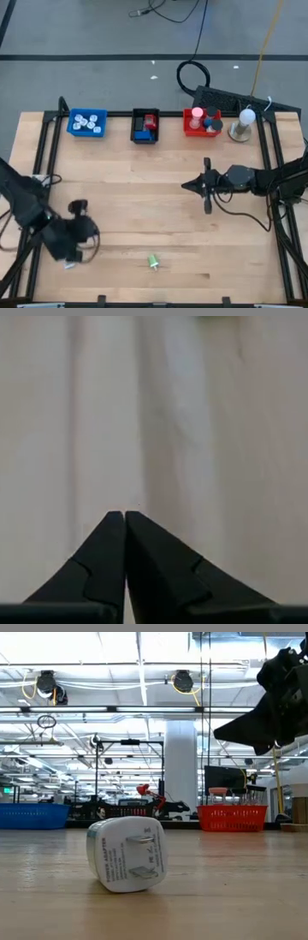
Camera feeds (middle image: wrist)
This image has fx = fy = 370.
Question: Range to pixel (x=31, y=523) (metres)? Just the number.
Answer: 0.219

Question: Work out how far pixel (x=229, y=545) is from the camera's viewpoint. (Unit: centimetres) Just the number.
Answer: 22.8

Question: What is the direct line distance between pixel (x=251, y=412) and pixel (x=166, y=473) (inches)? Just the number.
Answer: 2.7

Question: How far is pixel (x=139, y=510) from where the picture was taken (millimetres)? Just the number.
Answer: 228

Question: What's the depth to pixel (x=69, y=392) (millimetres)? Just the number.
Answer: 246

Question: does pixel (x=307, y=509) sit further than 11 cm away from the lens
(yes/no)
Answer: Yes

